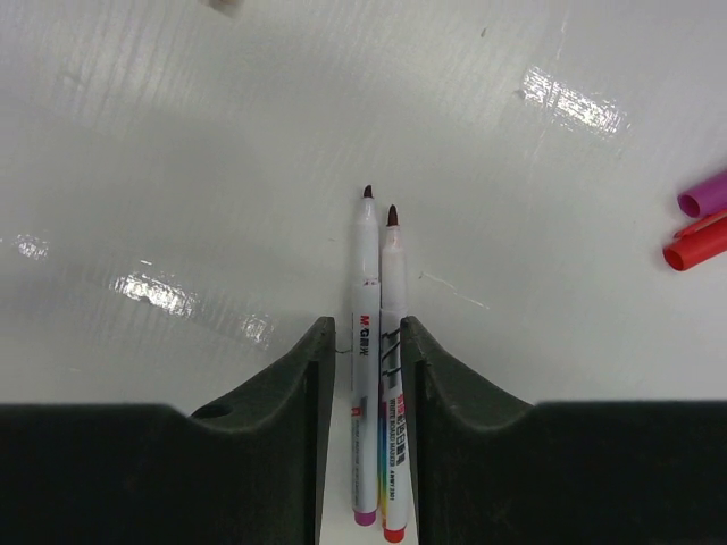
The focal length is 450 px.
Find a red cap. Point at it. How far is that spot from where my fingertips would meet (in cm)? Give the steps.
Where the fingertips would meet: at (367, 326), depth ≈ 15.0 cm
Red cap: at (702, 239), depth ≈ 16.3 cm
Ahead = object depth - fingertip depth = 16.3 - 15.0 = 1.3 cm
Right of the fingertips ≈ 12.4 cm
Down from the fingertips ≈ -3.0 cm
Straight-line distance = √(ahead² + right² + down²) = √(1.3² + 12.4² + (-3.0)²) = 12.8 cm
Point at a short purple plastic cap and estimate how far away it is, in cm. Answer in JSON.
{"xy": [365, 519], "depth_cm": 17.9}
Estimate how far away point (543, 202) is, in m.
0.160
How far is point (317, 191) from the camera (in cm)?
15.1
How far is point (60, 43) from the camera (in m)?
0.133
